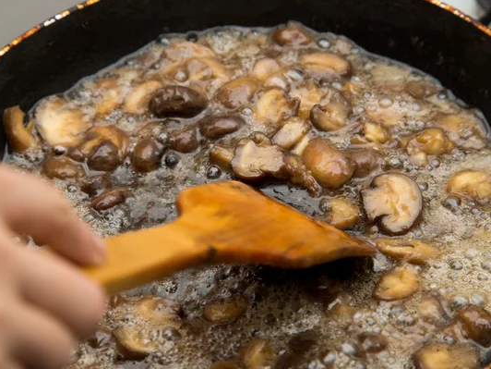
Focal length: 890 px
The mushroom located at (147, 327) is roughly 2.6 cm across.
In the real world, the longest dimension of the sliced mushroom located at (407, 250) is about 3.4 cm.
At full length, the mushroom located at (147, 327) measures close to 3.8 cm.
